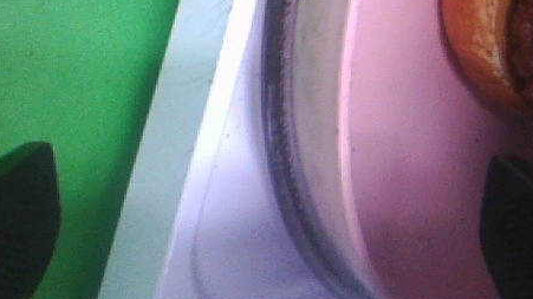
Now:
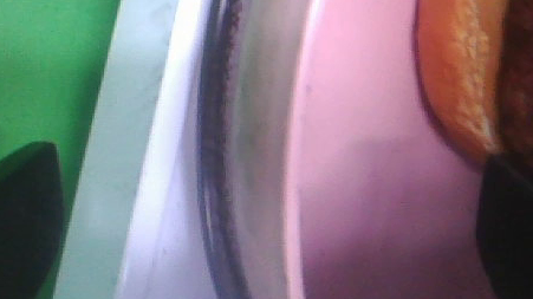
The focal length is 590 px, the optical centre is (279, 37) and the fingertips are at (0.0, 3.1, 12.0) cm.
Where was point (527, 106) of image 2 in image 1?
[532, 34]
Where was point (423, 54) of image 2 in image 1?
out of view
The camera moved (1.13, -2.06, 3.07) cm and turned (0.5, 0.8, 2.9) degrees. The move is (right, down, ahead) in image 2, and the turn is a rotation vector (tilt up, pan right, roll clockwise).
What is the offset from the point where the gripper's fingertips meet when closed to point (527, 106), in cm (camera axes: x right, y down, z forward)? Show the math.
In image 1: (532, 34)
Lens distortion: small
With the camera's turn undone = (532, 34) rotated by (-0.5, -0.8, -2.9) degrees = (522, 27)
Disparity in y = 27 - 106 = -79 px
Pixels from centre = 27 - 37 = -10 px
Depth = (focal length · move down - pixels from centre · move ahead) / disparity = (590 · (-2.06) - (-10) · 3.07) / (-79) = (-1215.4 - (-30.7)) / (-79) = -1184.7 / (-79) = 15.0 cm
Right of the camera = (x - centre x) · depth / focal length = (527 - 279) · 15.0 / 590 = 6.3 cm
Down from the camera = (y - centre y) · depth / focal length = (106 - 37) · 15.0 / 590 = 1.8 cm
Offset = (right, down, depth) - fingertips = (6.3, 1.8, 15.0) - (0.0, 3.1, 12.0) = (6.3, -1.3, 3.0) cm
Between the fingers? no
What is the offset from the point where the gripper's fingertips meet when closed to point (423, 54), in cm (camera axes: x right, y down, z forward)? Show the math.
In image 1: out of view, so can't triangulate
Estimated depth ≈ 16.7 cm
Right of the camera = (x - centre x) · depth / focal length = (423 - 279) · 16.7 / 590 = 4.1 cm
Down from the camera = (y - centre y) · depth / focal length = (54 - 37) · 16.7 / 590 = 0.5 cm
Offset = (right, down, depth) - fingertips = (4.1, 0.5, 16.7) - (0.0, 3.1, 12.0) = (4.1, -2.6, 4.7) cm
Between the fingers? no
